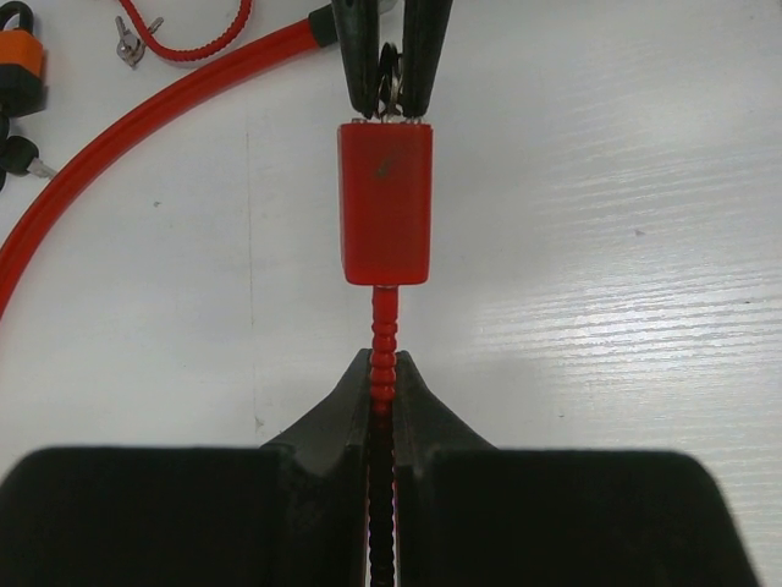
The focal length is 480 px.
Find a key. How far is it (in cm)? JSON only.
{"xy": [20, 153], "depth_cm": 27.5}
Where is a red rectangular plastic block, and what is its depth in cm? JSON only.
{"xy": [384, 158], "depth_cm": 8.6}
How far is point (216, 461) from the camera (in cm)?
3.4
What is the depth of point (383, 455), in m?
0.107
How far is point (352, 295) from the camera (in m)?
0.213
